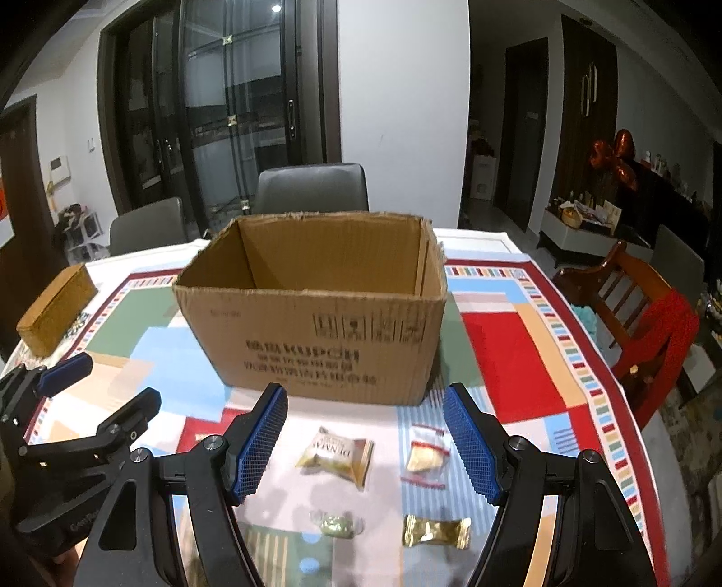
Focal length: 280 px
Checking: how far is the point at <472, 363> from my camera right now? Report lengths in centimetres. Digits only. 32.7
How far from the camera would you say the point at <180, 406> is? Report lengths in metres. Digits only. 0.272
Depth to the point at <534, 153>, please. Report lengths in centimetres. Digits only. 202.6
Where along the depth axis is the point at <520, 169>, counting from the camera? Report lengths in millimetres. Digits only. 2387
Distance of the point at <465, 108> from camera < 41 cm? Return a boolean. false
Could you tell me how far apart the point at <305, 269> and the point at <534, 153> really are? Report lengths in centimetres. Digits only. 282.9
